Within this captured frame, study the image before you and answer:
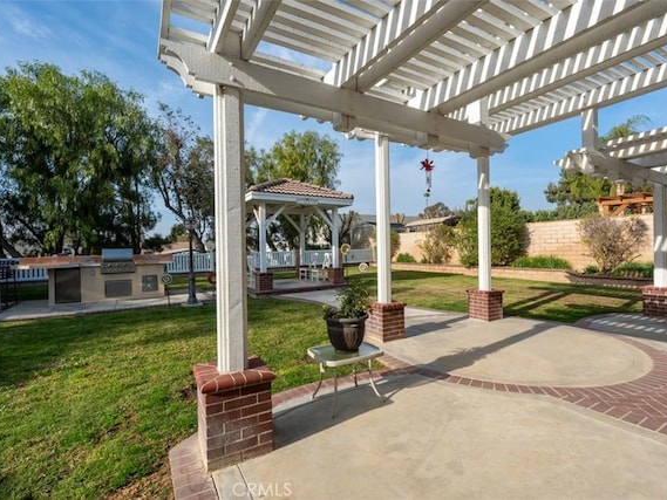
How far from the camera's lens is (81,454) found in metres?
2.60

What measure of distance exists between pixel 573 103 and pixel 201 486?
6343 mm

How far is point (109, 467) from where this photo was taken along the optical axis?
2.42 meters

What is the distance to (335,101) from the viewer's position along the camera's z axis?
3.38 m

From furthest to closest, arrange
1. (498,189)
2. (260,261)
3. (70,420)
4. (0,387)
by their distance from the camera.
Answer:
(498,189) > (260,261) > (0,387) > (70,420)

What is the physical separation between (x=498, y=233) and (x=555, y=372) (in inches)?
479

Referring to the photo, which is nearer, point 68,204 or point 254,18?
point 254,18

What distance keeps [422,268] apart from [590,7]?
16.4 m

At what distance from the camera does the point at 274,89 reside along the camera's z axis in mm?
2910

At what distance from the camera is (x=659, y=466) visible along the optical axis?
2212 mm

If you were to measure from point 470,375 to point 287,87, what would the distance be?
346cm

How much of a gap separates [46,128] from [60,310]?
28.8ft

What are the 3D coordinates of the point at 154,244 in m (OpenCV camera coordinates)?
(-9.60, -0.31, 18.44)

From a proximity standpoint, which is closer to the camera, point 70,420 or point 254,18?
point 254,18

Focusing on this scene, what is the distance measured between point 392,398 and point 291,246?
20.4 metres

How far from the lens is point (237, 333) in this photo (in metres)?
2.59

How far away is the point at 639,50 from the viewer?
3173mm

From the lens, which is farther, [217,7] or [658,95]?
[658,95]

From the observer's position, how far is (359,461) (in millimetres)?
2343

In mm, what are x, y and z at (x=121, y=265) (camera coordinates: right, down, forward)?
(-6118, 441, 9922)

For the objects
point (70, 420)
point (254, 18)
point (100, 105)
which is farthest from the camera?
point (100, 105)

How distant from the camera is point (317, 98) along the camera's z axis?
3.24m

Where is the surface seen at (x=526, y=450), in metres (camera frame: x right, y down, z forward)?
(1.35, 1.40, 2.41)
